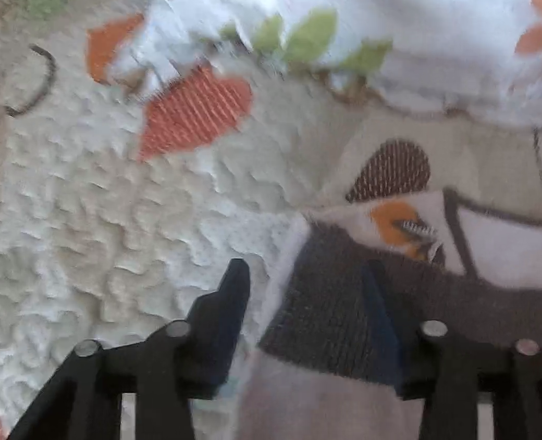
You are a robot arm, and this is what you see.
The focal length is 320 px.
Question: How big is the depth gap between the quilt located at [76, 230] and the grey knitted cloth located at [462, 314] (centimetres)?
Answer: about 2.5 centimetres

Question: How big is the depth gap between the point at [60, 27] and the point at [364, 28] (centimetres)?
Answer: about 6.6 centimetres

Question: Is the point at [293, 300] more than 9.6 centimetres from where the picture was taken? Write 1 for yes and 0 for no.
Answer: 1

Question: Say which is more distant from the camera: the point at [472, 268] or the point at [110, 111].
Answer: the point at [110, 111]

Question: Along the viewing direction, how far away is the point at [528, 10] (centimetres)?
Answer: about 14.9 centimetres

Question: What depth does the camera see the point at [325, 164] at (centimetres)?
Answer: about 21.1 centimetres

